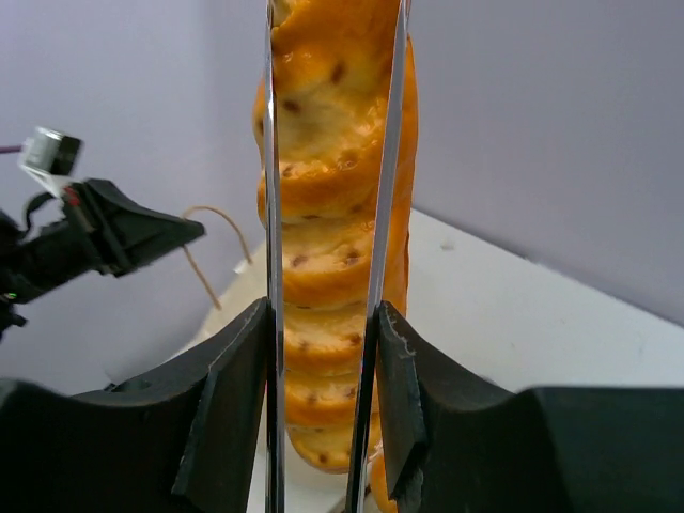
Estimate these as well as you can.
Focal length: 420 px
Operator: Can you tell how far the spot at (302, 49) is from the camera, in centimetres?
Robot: Approx. 17.1cm
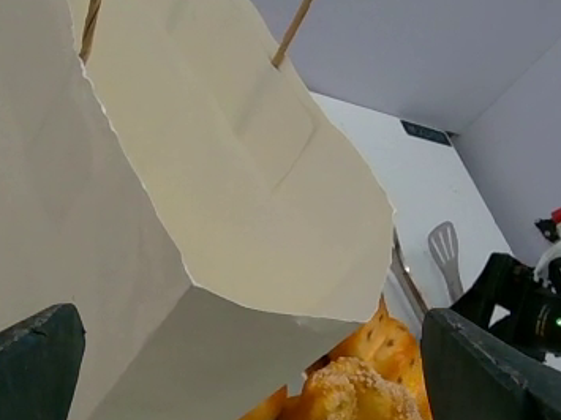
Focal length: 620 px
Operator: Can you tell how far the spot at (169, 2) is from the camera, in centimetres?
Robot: Approx. 32.0cm
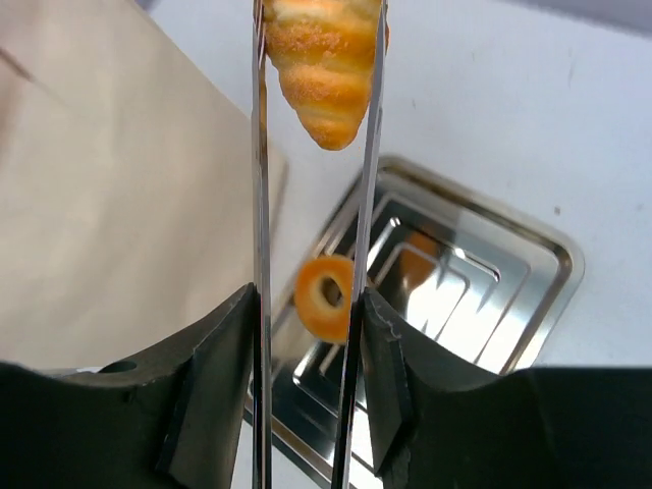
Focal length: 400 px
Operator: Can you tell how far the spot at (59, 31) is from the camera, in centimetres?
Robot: Approx. 24.3cm
